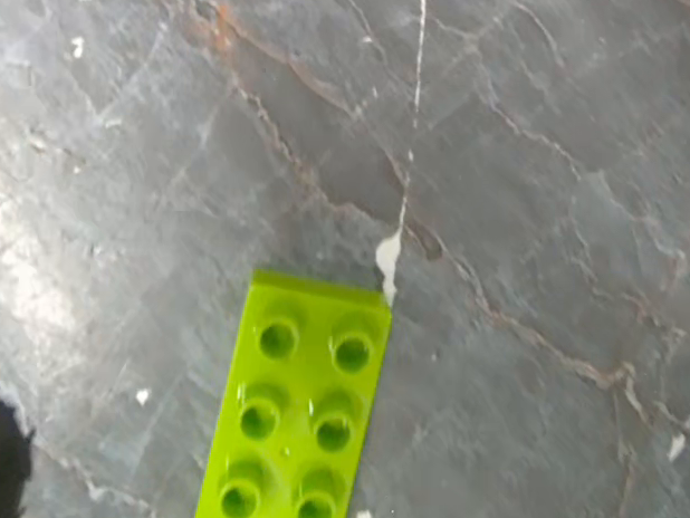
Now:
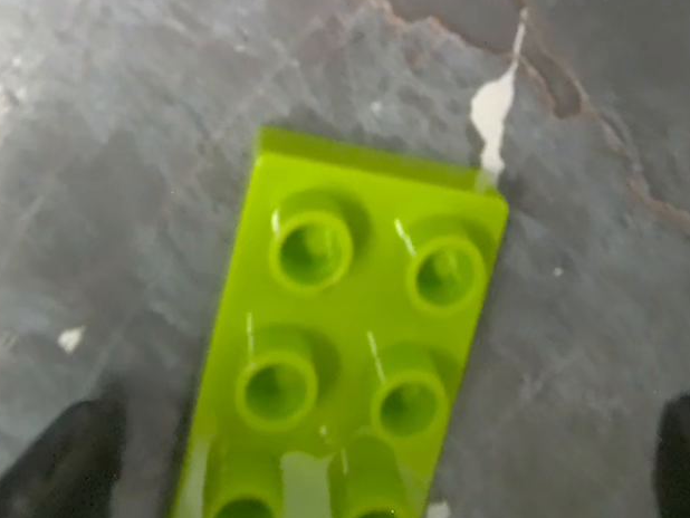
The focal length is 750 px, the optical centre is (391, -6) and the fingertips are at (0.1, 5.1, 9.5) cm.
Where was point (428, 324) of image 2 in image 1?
[343, 384]
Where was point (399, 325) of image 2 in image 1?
[326, 384]
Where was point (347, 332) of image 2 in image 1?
[297, 388]
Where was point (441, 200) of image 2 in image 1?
[351, 309]
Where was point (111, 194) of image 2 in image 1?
[168, 308]
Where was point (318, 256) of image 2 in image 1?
[281, 342]
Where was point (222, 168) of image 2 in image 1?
[231, 292]
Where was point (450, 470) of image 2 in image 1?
[369, 488]
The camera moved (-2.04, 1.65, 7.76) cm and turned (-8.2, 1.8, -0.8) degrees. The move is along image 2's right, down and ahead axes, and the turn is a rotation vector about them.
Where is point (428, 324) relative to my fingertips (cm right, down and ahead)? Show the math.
Match in image 1: (343, 384)
Lens distortion: small
With the camera's turn undone = (343, 384) rotated by (8.2, -1.8, 0.8) degrees = (318, 256)
Disparity in x = 318 - 428 = -110 px
Pixels from centre = 318 - 391 = -73 px
Depth = (focal length * move right - pixels from centre * move ahead) / disparity = (750 * (-2.04) - (-73) * 7.76) / (-110) = (-1530 - (-566.48)) / (-110) = -963.52 / (-110) = 8.8 cm
Right of the camera ~ 0.4 cm
Down from the camera ~ 3.6 cm
From the fingertips = (right, down, depth) - fingertips = (0.4, 3.6, 8.8) - (0.1, 5.1, 9.5) = (0.3, -1.5, -0.7) cm
If I closed now, would that point be between the fingertips? maybe
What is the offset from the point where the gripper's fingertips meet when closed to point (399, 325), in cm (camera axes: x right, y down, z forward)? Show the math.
Match in image 1: (326, 384)
Lens distortion: small
With the camera's turn undone = (326, 384) rotated by (8.2, -1.8, 0.8) degrees = (302, 256)
Disparity in x = 302 - 399 = -97 px
Pixels from centre = 302 - 391 = -89 px
Depth = (focal length * move right - pixels from centre * move ahead) / disparity = (750 * (-2.04) - (-89) * 7.76) / (-97) = (-1530 - (-690.64)) / (-97) = -839.36 / (-97) = 8.7 cm
Right of the camera ~ 0.1 cm
Down from the camera ~ 3.6 cm
From the fingertips = (right, down, depth) - fingertips = (0.1, 3.6, 8.7) - (0.1, 5.1, 9.5) = (0.0, -1.5, -0.8) cm
If I closed now, would that point be between the fingertips? maybe
